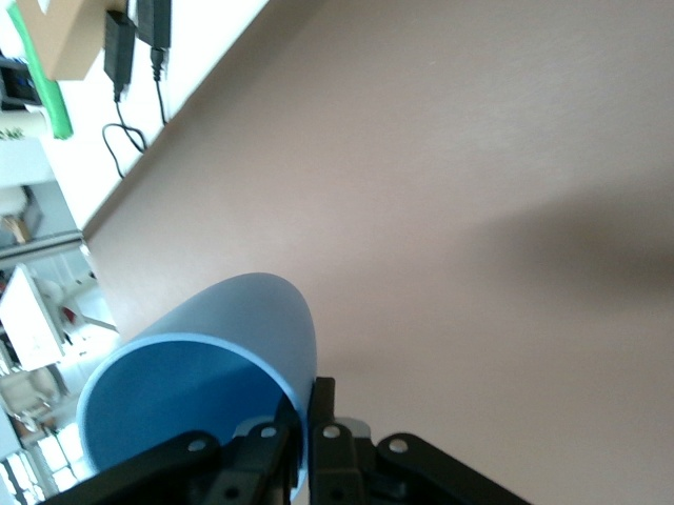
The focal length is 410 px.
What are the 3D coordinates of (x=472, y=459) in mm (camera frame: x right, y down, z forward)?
(151, 234, 461)

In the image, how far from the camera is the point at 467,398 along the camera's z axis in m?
0.441

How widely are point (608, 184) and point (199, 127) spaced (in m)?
0.543

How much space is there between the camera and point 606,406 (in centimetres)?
34.6

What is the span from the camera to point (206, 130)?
0.609m

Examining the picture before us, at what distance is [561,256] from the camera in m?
0.335

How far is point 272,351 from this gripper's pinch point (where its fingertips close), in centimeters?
4.5

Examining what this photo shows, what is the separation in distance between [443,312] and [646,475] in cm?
21.3

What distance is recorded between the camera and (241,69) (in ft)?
1.709

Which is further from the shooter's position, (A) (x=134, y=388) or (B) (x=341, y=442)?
(A) (x=134, y=388)

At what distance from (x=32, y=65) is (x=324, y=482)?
1.191m

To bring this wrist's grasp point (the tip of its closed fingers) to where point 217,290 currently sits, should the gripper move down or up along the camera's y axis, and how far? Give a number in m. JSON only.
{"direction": "up", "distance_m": 0.045}

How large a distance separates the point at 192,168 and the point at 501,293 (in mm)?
518

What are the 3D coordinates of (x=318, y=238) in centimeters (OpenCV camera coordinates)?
(-2.7, -2.0, 52.0)

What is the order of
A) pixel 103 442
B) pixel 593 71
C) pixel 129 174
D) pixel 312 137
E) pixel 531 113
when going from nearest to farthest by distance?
pixel 103 442
pixel 593 71
pixel 531 113
pixel 312 137
pixel 129 174

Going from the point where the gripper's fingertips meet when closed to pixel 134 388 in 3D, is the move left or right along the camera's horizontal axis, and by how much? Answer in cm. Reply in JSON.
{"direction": "left", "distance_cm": 6.9}

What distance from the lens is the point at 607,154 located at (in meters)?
0.294

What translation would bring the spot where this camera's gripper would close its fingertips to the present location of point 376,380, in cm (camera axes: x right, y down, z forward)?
(5.8, 10.4, 36.3)

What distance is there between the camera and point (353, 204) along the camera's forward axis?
465 mm

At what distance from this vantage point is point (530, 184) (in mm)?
334

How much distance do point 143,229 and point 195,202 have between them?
0.248 metres

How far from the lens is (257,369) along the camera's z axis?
224 millimetres

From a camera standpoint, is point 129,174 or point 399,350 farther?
point 129,174

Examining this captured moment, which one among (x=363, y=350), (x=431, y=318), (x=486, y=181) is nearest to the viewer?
(x=486, y=181)

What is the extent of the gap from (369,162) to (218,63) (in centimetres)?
27.7

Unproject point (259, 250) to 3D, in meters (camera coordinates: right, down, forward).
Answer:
(-0.120, -0.005, 0.612)

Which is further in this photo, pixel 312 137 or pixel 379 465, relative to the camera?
pixel 312 137
